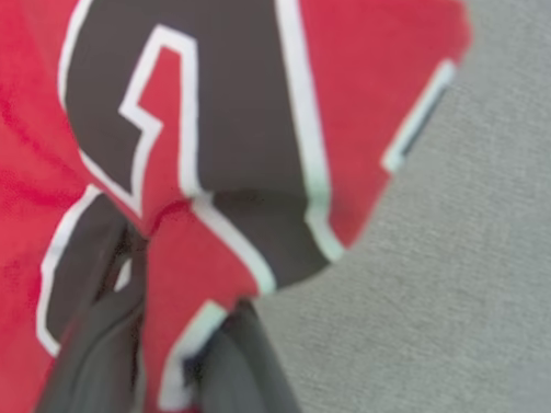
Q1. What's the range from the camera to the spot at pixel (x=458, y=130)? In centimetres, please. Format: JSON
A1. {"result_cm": 27.3}

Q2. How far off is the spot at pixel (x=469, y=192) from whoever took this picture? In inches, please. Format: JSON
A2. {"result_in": 10.8}

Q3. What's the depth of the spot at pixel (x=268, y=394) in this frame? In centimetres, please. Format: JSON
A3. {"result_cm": 6.9}

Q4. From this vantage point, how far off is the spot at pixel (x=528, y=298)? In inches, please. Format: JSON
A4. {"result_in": 11.3}

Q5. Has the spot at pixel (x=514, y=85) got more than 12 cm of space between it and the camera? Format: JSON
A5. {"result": true}

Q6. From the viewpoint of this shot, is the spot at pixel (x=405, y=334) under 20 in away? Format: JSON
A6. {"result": true}

